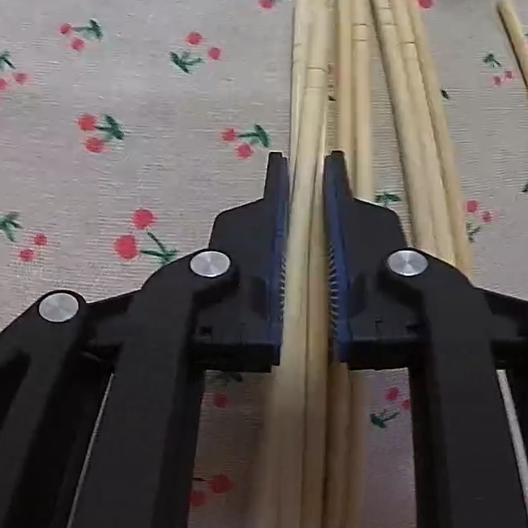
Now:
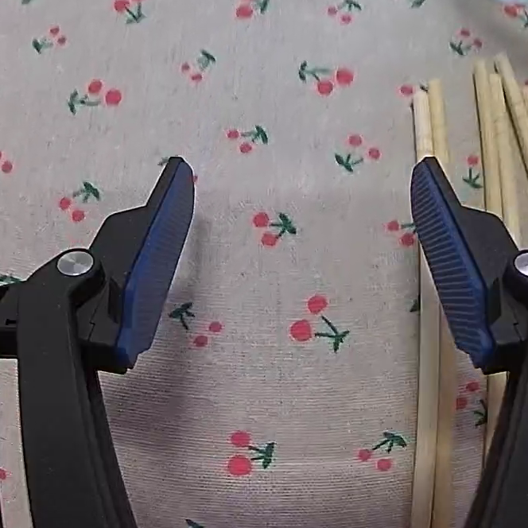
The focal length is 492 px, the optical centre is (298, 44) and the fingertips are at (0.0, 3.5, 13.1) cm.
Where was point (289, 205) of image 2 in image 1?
[118, 107]
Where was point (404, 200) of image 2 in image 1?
[244, 110]
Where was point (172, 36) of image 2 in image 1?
out of view
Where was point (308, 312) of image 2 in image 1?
[134, 226]
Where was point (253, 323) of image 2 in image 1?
[76, 236]
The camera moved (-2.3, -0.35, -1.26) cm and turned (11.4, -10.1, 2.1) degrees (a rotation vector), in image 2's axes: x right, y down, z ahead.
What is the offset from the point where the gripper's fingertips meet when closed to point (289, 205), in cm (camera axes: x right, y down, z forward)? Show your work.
Match in image 1: (118, 107)
Lens distortion: too large to triangulate
Estimated depth ≈ 14.1 cm
Right of the camera ≈ -0.3 cm
Down from the camera ≈ 4.8 cm
Offset = (right, down, depth) − fingertips = (-0.3, 4.8, 14.1) − (0.0, 3.5, 13.1) = (-0.3, 1.3, 1.0) cm
Would the fingertips close on that exact spot? maybe
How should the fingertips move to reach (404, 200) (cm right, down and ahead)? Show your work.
Match in image 1: (244, 110)
Lens distortion: too large to triangulate
Estimated depth ≈ 14.4 cm
Right of the camera ≈ 3.3 cm
Down from the camera ≈ 4.8 cm
Offset = (right, down, depth) − fingertips = (3.3, 4.8, 14.4) − (0.0, 3.5, 13.1) = (3.3, 1.3, 1.3) cm
Would the fingertips close on that exact spot? maybe
